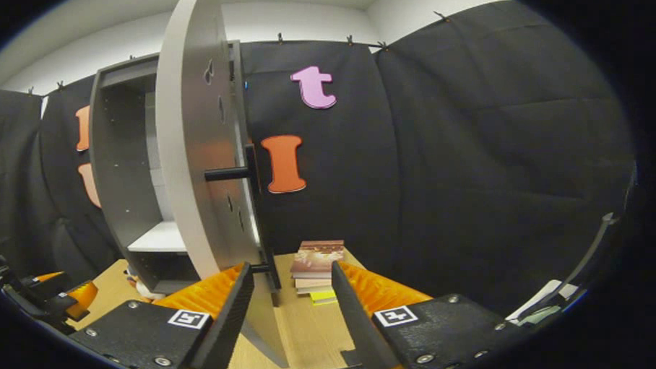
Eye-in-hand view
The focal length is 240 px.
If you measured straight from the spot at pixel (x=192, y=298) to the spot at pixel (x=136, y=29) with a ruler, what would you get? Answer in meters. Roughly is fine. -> 1.61 m.
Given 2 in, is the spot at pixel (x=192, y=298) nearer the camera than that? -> Nope.
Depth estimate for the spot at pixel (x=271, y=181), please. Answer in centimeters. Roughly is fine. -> 86 cm.
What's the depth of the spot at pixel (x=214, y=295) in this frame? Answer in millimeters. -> 93 mm.
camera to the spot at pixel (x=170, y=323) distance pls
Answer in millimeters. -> 55 mm.
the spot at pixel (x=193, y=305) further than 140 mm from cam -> Nope.
